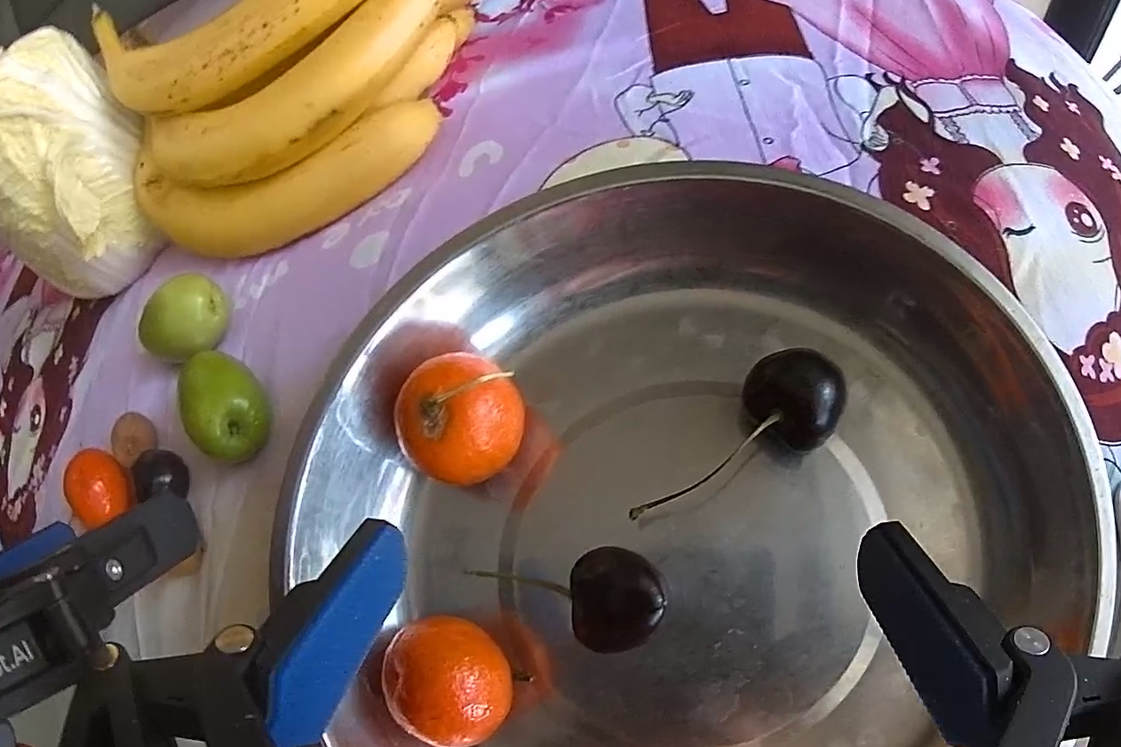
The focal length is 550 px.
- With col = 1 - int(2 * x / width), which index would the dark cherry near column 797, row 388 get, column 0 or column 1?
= column 0
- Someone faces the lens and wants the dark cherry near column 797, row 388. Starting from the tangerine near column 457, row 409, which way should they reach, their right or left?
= left
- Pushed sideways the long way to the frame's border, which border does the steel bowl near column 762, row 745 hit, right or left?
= left
